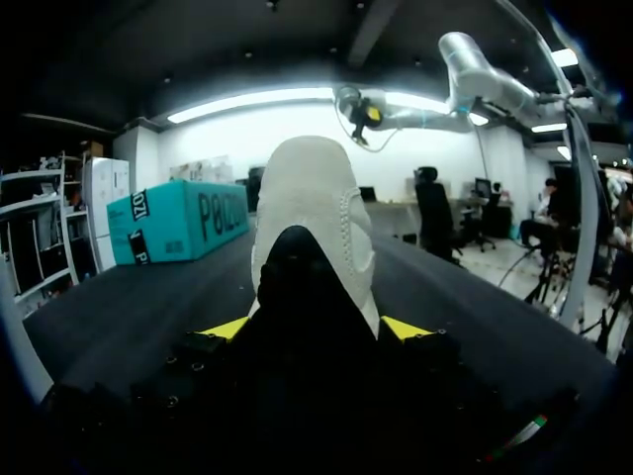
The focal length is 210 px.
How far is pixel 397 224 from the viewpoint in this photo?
11.192ft

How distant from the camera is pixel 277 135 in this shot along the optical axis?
9.678 feet

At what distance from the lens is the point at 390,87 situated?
2.642 metres

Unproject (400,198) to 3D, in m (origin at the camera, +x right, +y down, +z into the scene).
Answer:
(1.396, -0.753, 3.285)

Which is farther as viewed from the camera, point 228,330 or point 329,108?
point 329,108

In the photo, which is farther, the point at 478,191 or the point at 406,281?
the point at 478,191

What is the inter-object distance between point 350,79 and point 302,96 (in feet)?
2.874

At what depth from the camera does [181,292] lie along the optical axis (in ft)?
0.684

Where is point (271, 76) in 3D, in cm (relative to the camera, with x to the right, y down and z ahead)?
(-72.1, -261.4, 246.1)

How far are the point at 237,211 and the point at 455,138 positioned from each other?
4.521 metres

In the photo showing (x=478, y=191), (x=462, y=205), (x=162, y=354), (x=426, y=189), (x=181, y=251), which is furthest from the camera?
(x=478, y=191)

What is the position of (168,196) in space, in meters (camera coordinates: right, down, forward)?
(-0.282, -0.088, 0.317)

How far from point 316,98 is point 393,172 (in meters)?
1.785

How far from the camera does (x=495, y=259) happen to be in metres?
2.064

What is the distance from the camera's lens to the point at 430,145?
319.9cm

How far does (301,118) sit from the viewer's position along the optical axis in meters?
2.942

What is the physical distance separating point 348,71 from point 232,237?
3494 millimetres

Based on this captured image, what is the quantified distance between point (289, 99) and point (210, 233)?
3376 mm

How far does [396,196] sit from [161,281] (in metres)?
3.508

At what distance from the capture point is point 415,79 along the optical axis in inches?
100.27

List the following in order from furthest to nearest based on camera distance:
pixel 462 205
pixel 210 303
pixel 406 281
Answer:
pixel 462 205 → pixel 406 281 → pixel 210 303

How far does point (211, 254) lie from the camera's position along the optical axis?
1.273 feet

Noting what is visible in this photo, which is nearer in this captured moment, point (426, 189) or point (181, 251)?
point (181, 251)
